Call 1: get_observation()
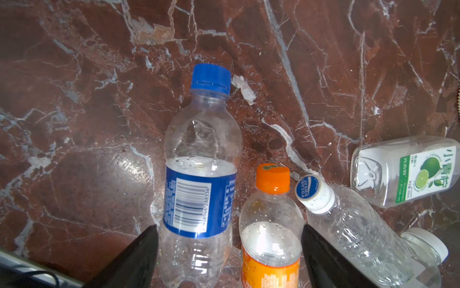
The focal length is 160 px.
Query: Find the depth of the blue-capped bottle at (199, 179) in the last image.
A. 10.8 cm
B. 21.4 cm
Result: A
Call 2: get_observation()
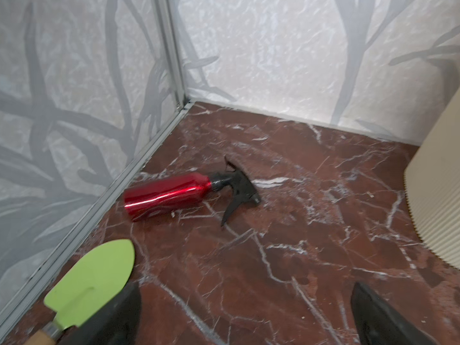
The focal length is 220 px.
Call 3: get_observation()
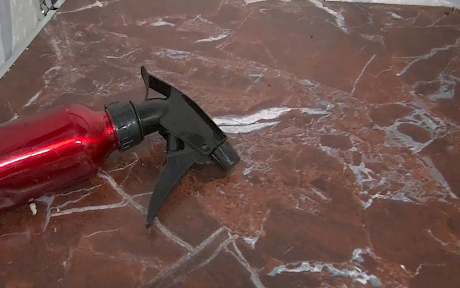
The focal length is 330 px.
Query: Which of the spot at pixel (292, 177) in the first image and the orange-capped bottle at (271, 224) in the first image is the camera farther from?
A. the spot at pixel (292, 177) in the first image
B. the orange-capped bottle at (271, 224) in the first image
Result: A
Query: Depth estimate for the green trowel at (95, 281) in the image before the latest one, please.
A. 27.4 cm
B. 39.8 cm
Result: A
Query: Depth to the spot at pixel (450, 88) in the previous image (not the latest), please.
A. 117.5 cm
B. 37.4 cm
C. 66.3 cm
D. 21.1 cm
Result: B
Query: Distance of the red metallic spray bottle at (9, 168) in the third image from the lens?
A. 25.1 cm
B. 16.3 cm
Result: B
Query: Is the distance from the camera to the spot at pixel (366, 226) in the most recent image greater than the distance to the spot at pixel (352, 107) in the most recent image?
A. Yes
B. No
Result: B
